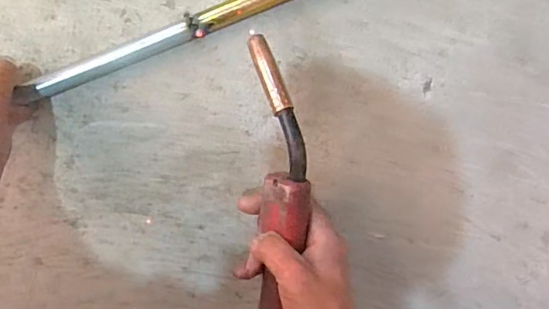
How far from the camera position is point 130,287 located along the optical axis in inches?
19.25

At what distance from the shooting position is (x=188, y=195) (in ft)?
1.585

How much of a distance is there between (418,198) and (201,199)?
0.742 feet

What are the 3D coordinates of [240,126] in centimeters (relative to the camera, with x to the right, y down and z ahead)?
(-3.5, -2.9, 48.1)

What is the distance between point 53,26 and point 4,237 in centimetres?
21.4

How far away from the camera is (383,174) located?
0.513 m

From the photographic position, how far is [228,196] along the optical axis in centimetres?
49.3

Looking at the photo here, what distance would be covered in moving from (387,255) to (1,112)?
1.299 ft

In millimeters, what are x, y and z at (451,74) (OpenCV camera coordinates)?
(175, -81, 505)

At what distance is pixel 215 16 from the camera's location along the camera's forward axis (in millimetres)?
441

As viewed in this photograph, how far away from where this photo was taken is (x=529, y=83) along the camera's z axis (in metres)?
0.519

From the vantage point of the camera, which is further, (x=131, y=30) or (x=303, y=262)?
(x=131, y=30)

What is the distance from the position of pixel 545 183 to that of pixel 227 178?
0.335m

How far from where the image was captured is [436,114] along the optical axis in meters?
0.511

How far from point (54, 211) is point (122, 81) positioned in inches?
5.72

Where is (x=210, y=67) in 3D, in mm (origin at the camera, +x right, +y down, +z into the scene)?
(-63, -85, 466)

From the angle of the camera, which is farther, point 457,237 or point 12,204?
point 457,237

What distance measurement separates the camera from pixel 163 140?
18.53 inches

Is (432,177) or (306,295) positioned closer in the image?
(306,295)

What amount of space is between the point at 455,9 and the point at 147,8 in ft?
0.997

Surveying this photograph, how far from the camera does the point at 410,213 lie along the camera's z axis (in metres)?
0.528

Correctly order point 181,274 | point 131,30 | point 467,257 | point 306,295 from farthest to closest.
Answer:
point 467,257
point 181,274
point 131,30
point 306,295

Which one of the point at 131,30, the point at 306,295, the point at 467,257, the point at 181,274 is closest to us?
the point at 306,295
